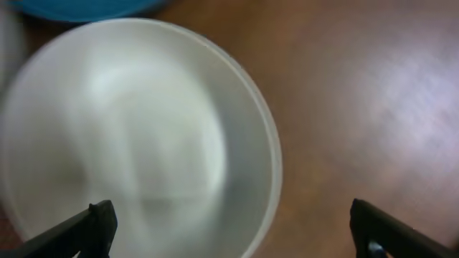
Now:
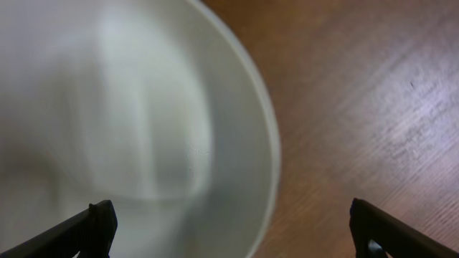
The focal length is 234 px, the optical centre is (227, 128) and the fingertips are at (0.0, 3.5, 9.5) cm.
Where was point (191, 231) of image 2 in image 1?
[215, 220]
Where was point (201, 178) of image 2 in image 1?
[218, 174]
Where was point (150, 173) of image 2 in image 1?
[173, 174]
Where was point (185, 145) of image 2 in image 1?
[200, 148]
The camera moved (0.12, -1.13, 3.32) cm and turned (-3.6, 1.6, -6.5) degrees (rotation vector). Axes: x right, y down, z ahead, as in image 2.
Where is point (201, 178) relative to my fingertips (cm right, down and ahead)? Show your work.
Same point in image 1: (218, 174)
Lens distortion: small
With the camera's turn undone = (218, 174) rotated by (3.6, -1.6, 6.5) degrees = (207, 157)
Shift in y = 157 − 178 = -21 px
Pixels from centre = 157 − 128 = 29 px
Depth = (focal length × move down − pixels from centre × move ahead) / shift = (234 × (-1.13) − 29 × 3.32) / (-21) = (-264.42 − 96.28) / (-21) = -360.7 / (-21) = 17.2 cm
Right of the camera = (x − centre x) × depth / focal length = (201 − 227) × 17.2 / 234 = -1.9 cm
Down from the camera = (y − centre y) × depth / focal length = (178 − 128) × 17.2 / 234 = 3.7 cm
Offset = (right, down, depth) − fingertips = (-1.9, 3.7, 17.2) − (0.0, 3.5, 9.5) = (-1.9, 0.2, 7.7) cm
Between the fingers? no
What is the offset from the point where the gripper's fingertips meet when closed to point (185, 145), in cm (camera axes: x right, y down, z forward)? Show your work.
Same point in image 1: (200, 148)
Lens distortion: small
With the camera's turn undone = (200, 148) rotated by (3.6, -1.6, 6.5) degrees = (192, 130)
Shift in y = 130 − 145 = -15 px
Pixels from centre = 130 − 128 = 2 px
Depth = (focal length × move down − pixels from centre × move ahead) / shift = (234 × (-1.13) − 2 × 3.32) / (-15) = (-264.42 − 6.64) / (-15) = -271.06 / (-15) = 18.1 cm
Right of the camera = (x − centre x) × depth / focal length = (185 − 227) × 18.1 / 234 = -3.2 cm
Down from the camera = (y − centre y) × depth / focal length = (145 − 128) × 18.1 / 234 = 1.3 cm
Offset = (right, down, depth) − fingertips = (-3.2, 1.3, 18.1) − (0.0, 3.5, 9.5) = (-3.2, -2.2, 8.6) cm
Between the fingers? no
